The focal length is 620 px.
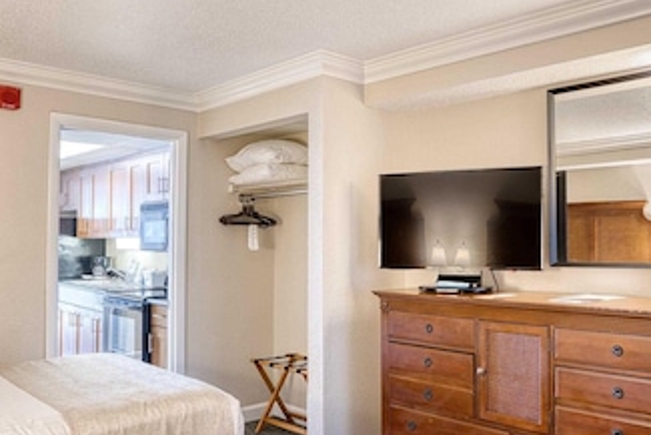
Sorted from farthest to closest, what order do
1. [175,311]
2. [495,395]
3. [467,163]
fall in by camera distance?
[175,311] > [467,163] > [495,395]

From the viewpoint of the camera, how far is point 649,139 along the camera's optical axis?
9.21ft

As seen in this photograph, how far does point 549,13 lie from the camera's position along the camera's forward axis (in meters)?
2.79

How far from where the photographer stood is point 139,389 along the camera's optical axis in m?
2.84

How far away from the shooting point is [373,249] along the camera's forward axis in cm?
385

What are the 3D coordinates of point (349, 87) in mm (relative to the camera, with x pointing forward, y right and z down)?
(3762, 156, -781)

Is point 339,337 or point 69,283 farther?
point 69,283

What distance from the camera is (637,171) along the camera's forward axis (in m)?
2.85

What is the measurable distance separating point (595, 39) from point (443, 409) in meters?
1.87

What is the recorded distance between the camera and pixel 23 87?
399cm

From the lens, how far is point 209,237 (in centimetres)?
468

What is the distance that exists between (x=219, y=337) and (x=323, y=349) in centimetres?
135

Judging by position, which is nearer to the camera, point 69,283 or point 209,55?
point 209,55

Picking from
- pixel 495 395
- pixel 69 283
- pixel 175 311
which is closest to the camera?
pixel 495 395

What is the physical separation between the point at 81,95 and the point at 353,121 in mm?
1801

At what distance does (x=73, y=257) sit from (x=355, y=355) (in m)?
4.71

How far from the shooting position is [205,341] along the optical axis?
4.61 meters

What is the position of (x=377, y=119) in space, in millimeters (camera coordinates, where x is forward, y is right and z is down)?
(3919, 339, -616)

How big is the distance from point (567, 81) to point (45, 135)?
3119 mm

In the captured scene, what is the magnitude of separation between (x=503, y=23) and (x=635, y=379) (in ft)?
5.71

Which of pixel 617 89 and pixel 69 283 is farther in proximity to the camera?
pixel 69 283

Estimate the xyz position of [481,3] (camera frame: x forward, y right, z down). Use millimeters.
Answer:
(2756, 707, -960)

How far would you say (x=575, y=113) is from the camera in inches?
121
